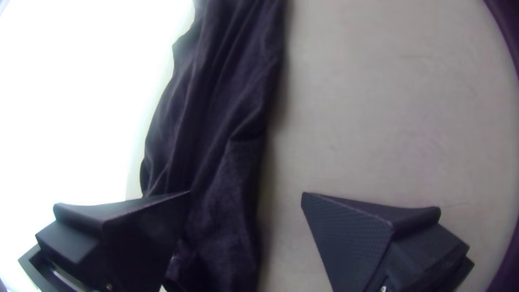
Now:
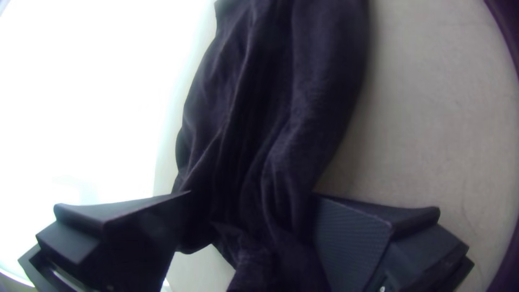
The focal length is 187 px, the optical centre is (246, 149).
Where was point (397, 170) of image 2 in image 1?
[285, 202]
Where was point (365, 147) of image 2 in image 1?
[265, 186]
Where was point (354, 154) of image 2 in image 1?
[258, 190]
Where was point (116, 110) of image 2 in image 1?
[100, 135]
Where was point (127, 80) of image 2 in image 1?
[109, 107]
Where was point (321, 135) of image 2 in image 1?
[234, 178]
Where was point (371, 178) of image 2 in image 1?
[268, 207]
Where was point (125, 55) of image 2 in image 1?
[107, 83]
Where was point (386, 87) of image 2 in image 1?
[283, 143]
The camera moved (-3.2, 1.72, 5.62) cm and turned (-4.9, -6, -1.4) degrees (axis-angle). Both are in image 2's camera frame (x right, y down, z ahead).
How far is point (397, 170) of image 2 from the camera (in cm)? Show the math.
Same point in image 1: (285, 202)
Lens distortion: too large to triangulate
Depth ≈ 6.7 cm
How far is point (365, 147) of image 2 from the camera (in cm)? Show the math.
Same point in image 1: (265, 186)
Lens distortion: too large to triangulate
Depth ≈ 8.0 cm
